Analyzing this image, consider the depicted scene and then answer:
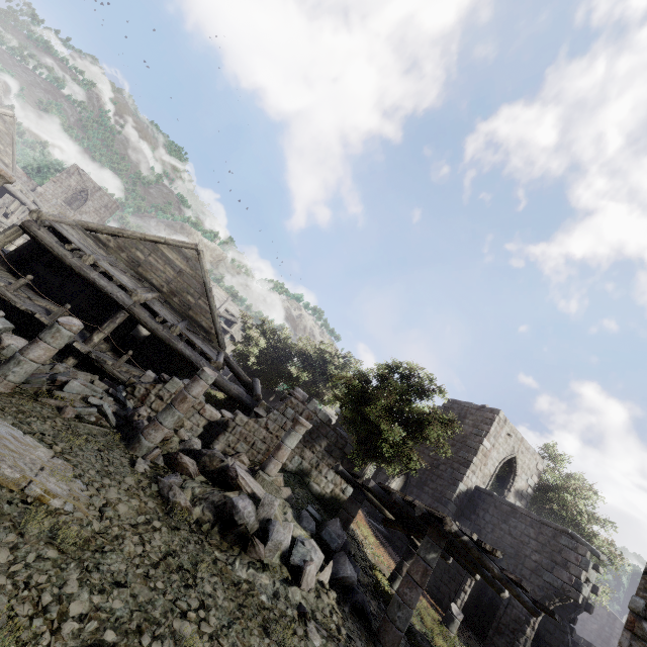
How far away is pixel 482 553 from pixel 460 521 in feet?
37.3

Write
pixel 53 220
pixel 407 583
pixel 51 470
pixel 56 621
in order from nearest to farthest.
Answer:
pixel 56 621 < pixel 51 470 < pixel 407 583 < pixel 53 220

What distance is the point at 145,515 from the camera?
6520mm

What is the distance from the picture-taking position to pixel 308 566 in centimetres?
729

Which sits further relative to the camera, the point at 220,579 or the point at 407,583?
the point at 407,583

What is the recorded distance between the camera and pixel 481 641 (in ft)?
52.0

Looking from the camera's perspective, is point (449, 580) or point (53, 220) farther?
point (449, 580)

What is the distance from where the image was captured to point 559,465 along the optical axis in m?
22.8

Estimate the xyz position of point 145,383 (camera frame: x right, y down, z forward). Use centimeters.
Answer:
(-611, 206, 1108)

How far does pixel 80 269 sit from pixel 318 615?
44.0 feet

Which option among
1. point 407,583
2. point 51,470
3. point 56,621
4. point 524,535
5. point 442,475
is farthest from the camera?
point 442,475

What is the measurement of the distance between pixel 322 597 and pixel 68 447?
6.56m

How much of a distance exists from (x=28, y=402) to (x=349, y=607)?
911 cm

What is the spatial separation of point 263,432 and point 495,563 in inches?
328

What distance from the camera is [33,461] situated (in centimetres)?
578

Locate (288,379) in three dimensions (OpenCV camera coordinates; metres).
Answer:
(-3.06, 4.92, 28.36)

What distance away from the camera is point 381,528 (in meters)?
19.1

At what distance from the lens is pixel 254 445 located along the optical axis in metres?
12.5

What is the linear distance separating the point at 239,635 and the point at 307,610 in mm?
2006

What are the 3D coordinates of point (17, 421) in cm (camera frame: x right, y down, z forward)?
(-643, 205, 680)

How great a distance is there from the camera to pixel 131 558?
5.38 m

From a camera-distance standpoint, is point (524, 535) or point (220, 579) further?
point (524, 535)

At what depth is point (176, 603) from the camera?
5.05 m
